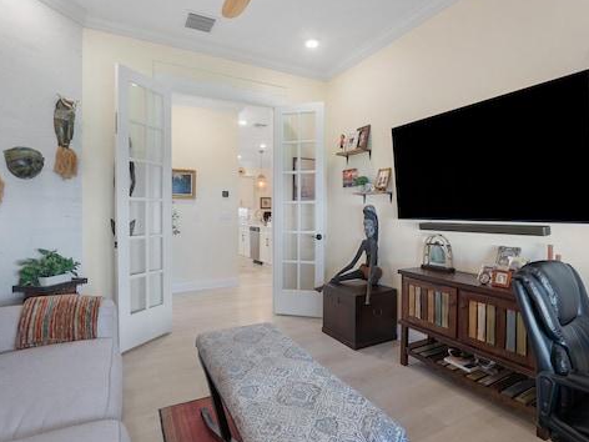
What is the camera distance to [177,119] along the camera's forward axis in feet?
15.9

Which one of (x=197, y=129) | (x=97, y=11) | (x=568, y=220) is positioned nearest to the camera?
(x=568, y=220)

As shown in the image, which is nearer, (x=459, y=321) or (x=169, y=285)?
(x=459, y=321)

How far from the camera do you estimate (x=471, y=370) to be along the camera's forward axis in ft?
7.20

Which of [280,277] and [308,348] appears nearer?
[308,348]

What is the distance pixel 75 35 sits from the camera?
2.73 metres

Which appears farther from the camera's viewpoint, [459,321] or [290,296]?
[290,296]

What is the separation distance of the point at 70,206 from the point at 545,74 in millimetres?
3583

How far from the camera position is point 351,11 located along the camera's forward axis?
274 cm

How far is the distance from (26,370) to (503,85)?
3174 mm

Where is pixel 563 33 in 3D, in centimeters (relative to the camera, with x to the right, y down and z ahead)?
(159, -111, 190)

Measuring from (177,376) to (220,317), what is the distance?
127 centimetres

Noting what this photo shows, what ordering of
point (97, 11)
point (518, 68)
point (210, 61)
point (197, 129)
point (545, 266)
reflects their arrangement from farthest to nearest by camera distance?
point (197, 129)
point (210, 61)
point (97, 11)
point (518, 68)
point (545, 266)

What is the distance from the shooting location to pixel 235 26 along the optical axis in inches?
117

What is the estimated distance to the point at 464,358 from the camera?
2.33m

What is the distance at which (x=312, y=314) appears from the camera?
3.70 m

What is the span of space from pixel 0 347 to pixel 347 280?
8.35 ft

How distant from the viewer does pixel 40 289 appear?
87.0 inches

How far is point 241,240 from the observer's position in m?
8.96

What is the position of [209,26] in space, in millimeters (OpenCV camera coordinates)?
(-799, -1811, 2969)

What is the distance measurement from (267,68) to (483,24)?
2188 millimetres

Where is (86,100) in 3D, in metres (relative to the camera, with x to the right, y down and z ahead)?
(-1.83, -1.06, 2.80)

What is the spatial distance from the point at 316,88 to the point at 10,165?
315 centimetres
